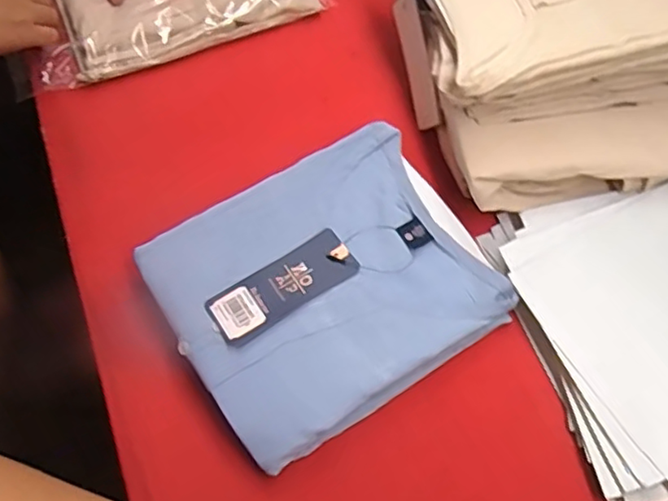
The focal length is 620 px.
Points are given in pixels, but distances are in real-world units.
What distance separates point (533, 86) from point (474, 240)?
0.472 feet

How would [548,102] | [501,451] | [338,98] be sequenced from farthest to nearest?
1. [338,98]
2. [548,102]
3. [501,451]

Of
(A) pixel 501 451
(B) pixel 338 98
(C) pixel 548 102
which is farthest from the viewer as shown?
(B) pixel 338 98

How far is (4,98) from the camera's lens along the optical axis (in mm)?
655

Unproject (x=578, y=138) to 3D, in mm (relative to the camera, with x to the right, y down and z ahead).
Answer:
(208, -96, 536)

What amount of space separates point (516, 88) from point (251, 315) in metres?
0.267

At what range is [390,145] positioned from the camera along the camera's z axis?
568mm

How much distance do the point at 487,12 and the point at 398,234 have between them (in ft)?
0.625

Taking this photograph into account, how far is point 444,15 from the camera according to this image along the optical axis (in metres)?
0.507

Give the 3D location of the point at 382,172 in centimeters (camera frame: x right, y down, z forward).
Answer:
(4.3, -7.0, 55.6)

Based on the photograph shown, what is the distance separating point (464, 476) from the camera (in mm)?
461

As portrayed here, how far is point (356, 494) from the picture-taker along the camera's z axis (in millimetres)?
458

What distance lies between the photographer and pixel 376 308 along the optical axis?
48.7cm

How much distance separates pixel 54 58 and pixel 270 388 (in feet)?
1.335

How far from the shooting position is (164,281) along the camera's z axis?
490 millimetres

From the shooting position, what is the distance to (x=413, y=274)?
50.5 cm

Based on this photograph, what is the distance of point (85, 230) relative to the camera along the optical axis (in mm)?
574

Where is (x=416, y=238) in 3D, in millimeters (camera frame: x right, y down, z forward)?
(70, -10, 523)

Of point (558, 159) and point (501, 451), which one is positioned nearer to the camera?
point (501, 451)

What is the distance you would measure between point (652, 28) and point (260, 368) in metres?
0.401

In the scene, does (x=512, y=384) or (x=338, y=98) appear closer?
(x=512, y=384)

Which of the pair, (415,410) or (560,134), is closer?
(415,410)

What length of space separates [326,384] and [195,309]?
11.8cm
